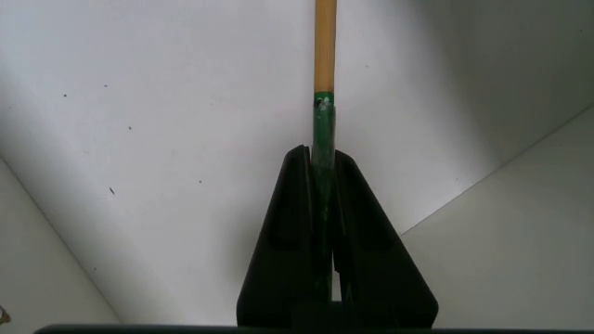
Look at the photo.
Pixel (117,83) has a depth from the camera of 7.0 in.
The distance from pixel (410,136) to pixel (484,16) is 4.0 in.
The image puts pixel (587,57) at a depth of 8.8 in.
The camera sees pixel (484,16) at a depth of 8.3 in.
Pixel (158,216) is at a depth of 7.3 in.
